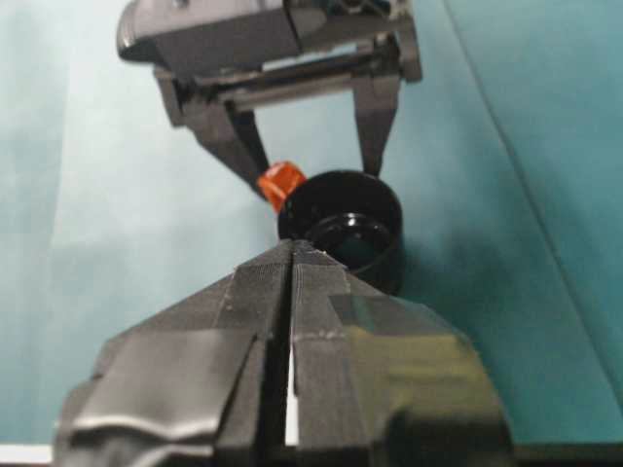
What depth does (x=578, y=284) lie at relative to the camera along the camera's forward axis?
14.47 inches

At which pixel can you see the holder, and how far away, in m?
[346,229], 0.407 m

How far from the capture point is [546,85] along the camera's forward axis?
460 mm

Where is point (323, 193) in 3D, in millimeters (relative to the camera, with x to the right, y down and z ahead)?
(0, -43, 384)

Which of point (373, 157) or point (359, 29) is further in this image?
point (373, 157)

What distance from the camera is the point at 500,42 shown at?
49.3 centimetres

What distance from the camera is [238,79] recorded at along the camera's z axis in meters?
0.322

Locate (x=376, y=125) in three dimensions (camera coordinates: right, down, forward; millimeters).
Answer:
(29, -75, 336)

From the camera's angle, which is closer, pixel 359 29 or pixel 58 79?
pixel 359 29

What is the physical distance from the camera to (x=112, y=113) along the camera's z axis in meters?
0.519

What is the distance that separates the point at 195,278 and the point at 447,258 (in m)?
0.168

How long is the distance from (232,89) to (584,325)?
0.790 ft

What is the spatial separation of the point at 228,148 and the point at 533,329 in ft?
0.676

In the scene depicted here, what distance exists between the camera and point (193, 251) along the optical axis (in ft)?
1.398

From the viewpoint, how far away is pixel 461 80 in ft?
1.561

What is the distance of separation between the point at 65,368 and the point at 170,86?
0.199 m

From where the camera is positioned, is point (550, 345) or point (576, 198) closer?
point (550, 345)

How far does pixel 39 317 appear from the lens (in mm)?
417
